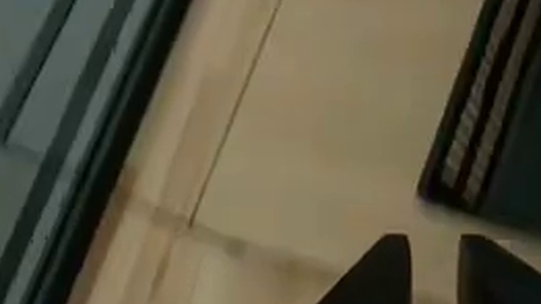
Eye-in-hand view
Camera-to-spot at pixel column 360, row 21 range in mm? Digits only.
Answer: 396
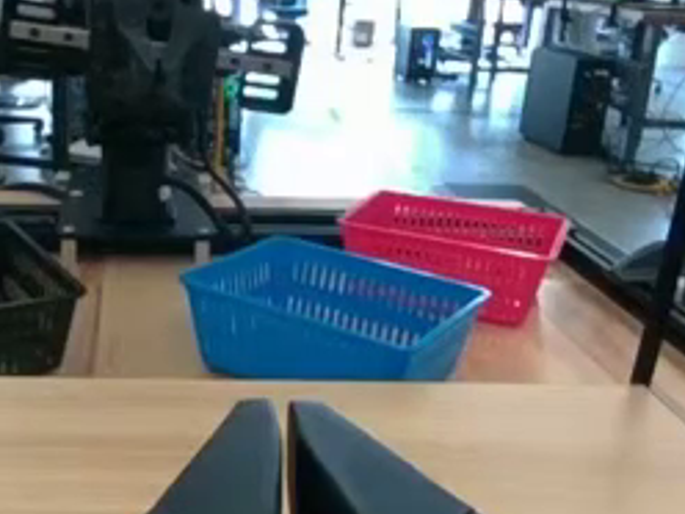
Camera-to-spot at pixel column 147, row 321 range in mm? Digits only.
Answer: 592
